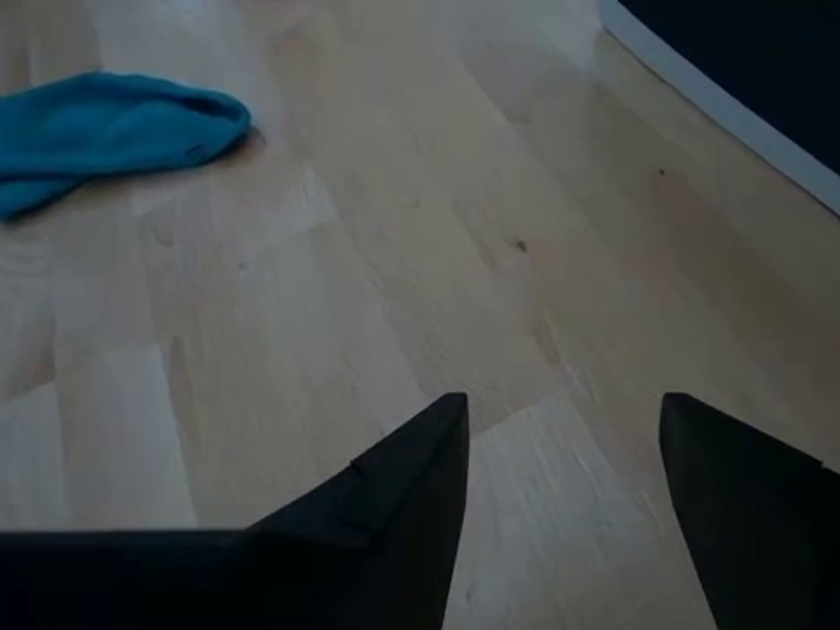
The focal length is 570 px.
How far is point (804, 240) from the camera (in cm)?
21.6
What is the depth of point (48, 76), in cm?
35.1
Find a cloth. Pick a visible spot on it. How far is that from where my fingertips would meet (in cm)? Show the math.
Where the fingertips would meet: at (562, 414), depth ~ 10.9 cm
Cloth: at (95, 125), depth ~ 27.9 cm
Ahead = object depth - fingertip depth = 27.9 - 10.9 = 17.0 cm
Right of the fingertips ~ -21.5 cm
Down from the fingertips ~ -11.4 cm
Straight-line distance = sqrt(ahead**2 + right**2 + down**2) = sqrt(17.0**2 + (-21.5)**2 + (-11.4)**2) = 29.7 cm
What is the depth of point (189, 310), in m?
0.243
